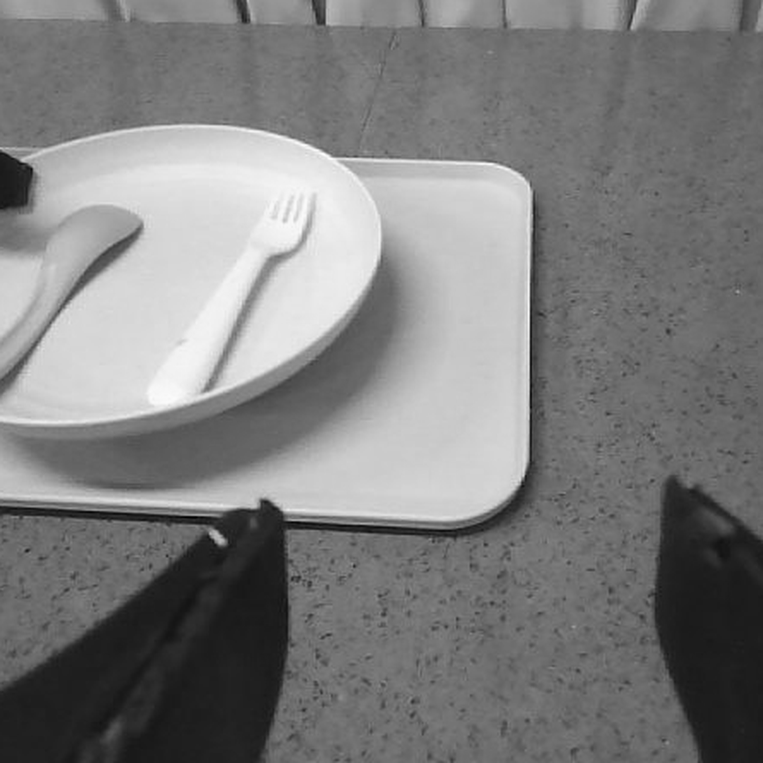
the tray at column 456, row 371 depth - 40.3 cm
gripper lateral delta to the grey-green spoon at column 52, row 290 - left 21.0 cm
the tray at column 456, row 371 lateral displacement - left 0.2 cm
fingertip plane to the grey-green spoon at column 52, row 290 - 31.7 cm
